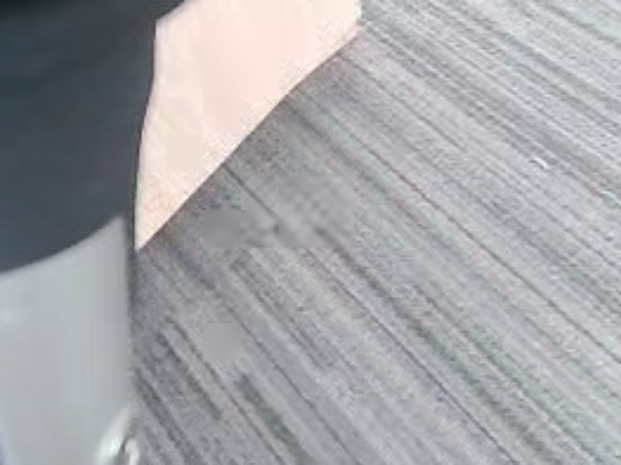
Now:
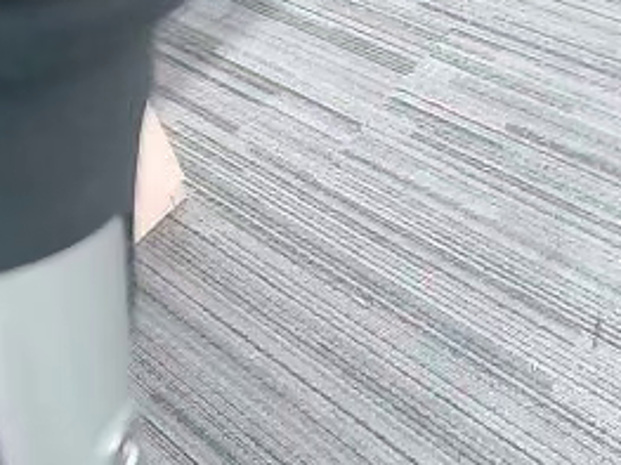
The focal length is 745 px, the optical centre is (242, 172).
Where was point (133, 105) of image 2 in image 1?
on the gripper
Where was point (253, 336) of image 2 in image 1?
[419, 187]
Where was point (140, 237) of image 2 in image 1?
[301, 72]
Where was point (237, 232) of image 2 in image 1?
[408, 77]
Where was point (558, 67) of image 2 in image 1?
out of view
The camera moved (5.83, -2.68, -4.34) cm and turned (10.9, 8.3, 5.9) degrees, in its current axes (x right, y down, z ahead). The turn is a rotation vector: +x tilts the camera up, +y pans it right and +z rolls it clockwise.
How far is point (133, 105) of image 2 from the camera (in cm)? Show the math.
Same point in image 1: it moves with the camera, so can't triangulate
Depth ≈ 6.8 cm
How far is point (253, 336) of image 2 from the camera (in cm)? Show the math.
Same point in image 1: (419, 187)
Lens distortion: small
Without the rotation = (419, 187) rotated by (-10.9, -8.3, -5.9) degrees = (318, 316)
Shift in x = 318 - 253 = 65 px
Pixels from centre = 318 - 242 = 76 px
Depth = (focal length * move right - pixels from centre * move ahead) / shift = (745 * 5.83 - 76 * (-4.34)) / 65 = (4343.35 - (-329.84)) / 65 = 4673.19 / 65 = 71.9 cm
